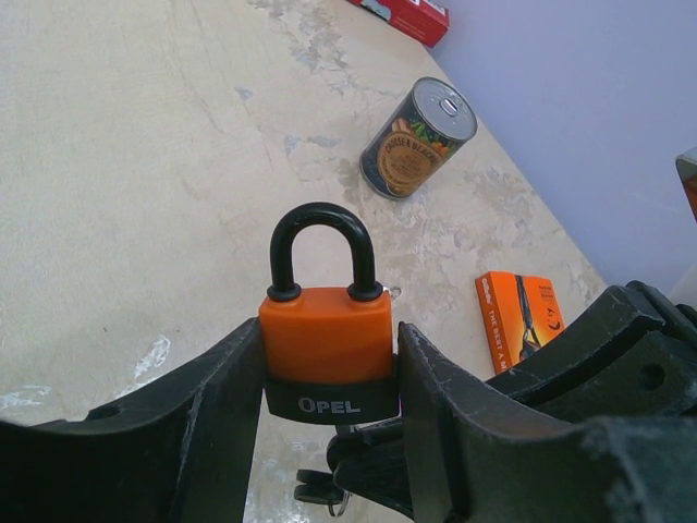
> Compare the orange-bodied padlock with the red box at (422, 19): which one is closer to the camera?
The orange-bodied padlock.
> The orange-bodied padlock less wide than 10 cm? Write 1 for yes and 0 for no.
1
> How long is the orange-bodied padlock physically? No need to be exact.
7 cm.
> distance the red box at (422, 19) and the orange-bodied padlock at (328, 337)
No need to be exact.
62 cm.
